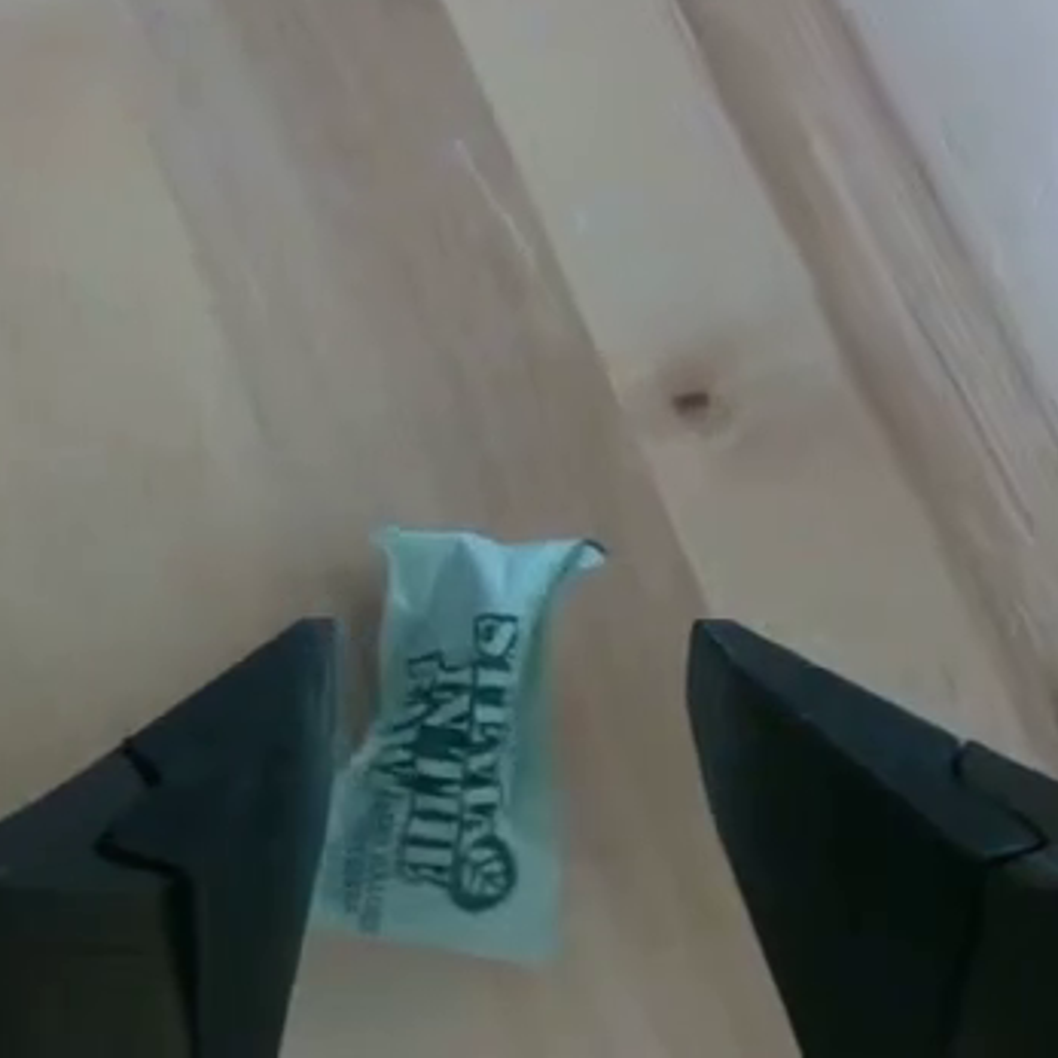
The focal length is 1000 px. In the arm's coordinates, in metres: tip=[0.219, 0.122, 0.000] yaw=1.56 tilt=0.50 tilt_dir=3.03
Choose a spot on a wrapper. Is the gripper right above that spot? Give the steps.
Wrapper: at (455, 736)
Going straight down, the gripper lands at: (531, 672)
Offset right in the picture ≈ -0.009 m
Offset up in the picture ≈ -0.007 m
Picture right, in the arm's axes = (cos(yaw), sin(yaw)) = (cos(1.56), sin(1.56)) = (0.011, 1.000)
Picture up, in the arm's axes = (-sin(yaw), cos(yaw)) = (-1.000, 0.011)
Move = offset right * picture right + offset up * picture up = -0.009 * (0.011, 1.000) + (-0.007) * (-1.000, 0.011) = (0.007, -0.009) m
Goal = tip + move = (0.219, 0.122) + (0.007, -0.009) = (0.226, 0.113) m
Distance to move = sqrt(0.007^2 + (-0.009)^2) = 0.011 m
Lined up (within 0.02 m)? 0.011 < 0.02, so yes
